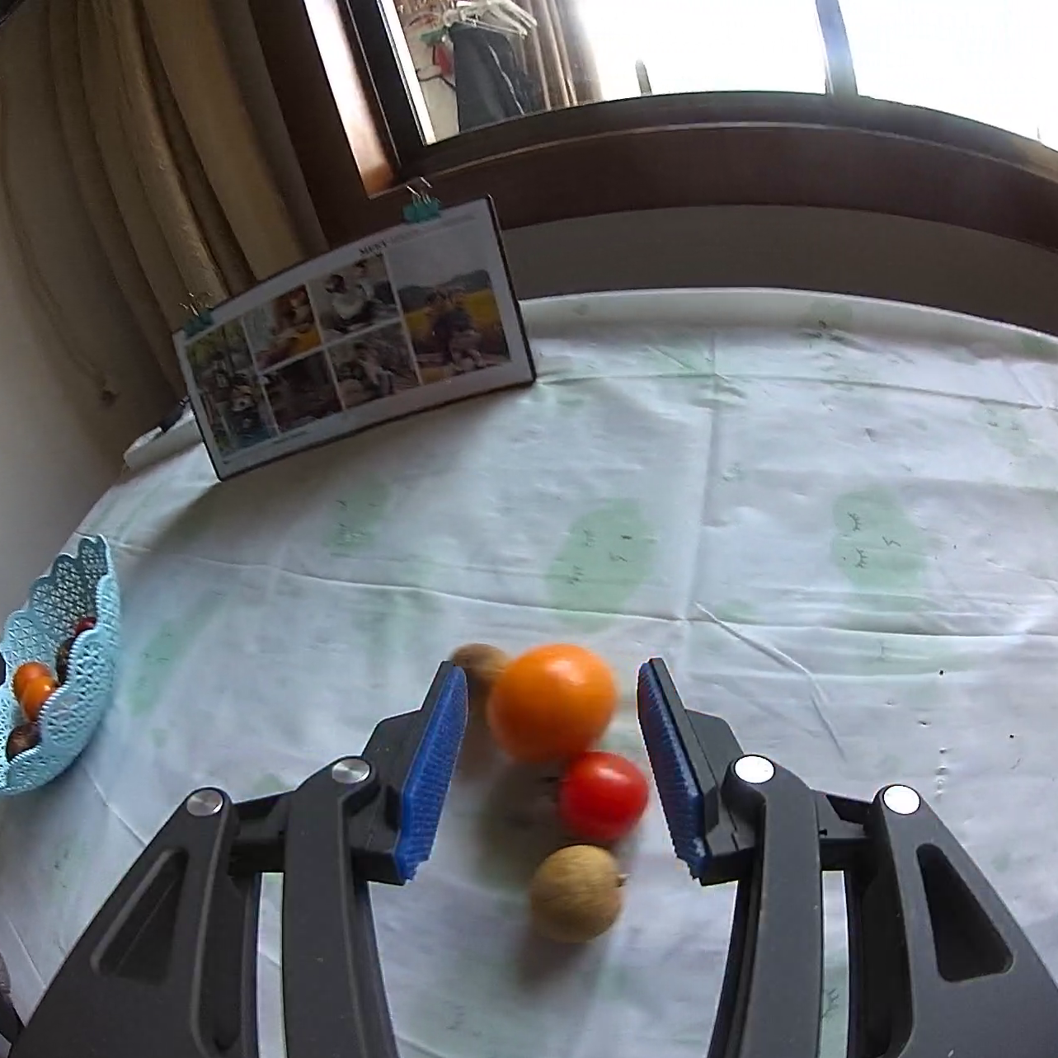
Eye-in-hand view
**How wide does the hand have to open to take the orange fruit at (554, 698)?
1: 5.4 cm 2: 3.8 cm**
2

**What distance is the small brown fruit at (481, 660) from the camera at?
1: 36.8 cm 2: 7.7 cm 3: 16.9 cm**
3

